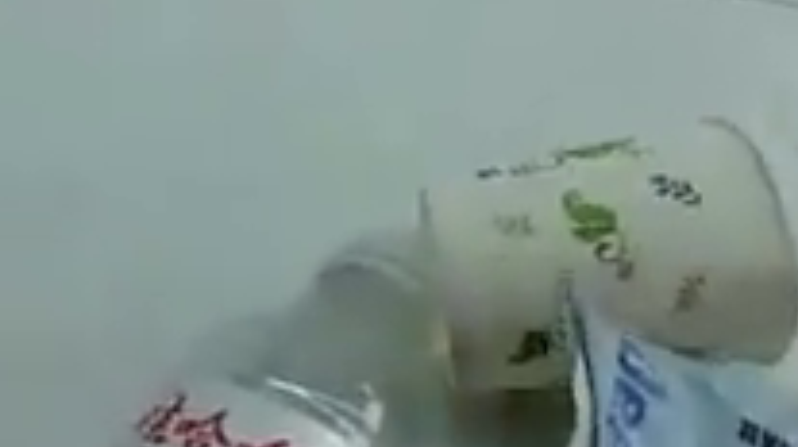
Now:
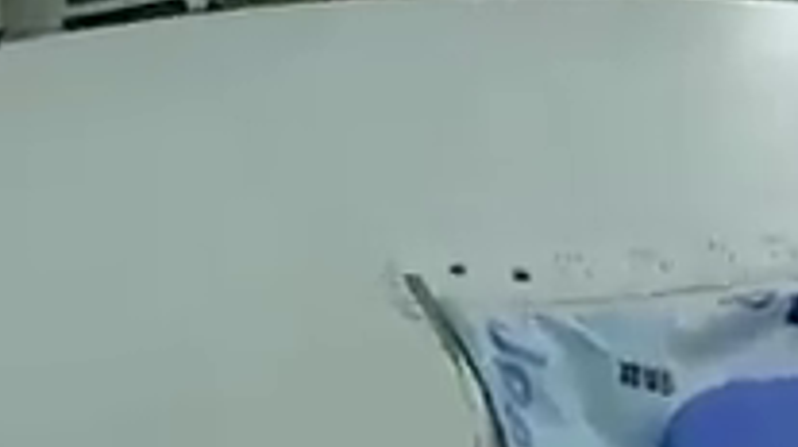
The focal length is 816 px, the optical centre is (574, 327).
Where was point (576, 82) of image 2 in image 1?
out of view
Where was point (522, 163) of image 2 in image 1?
out of view
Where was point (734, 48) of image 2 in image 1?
out of view
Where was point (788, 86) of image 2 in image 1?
out of view
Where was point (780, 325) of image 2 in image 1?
moved
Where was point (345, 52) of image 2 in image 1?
out of view
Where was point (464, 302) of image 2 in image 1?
out of view
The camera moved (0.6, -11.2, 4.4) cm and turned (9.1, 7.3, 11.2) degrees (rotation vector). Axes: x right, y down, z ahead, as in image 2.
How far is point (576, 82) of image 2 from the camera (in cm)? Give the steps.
Same point in image 1: out of view, so can't triangulate
Depth ≈ 65.3 cm
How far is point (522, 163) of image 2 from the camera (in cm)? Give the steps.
Same point in image 1: out of view, so can't triangulate
Depth ≈ 52.3 cm
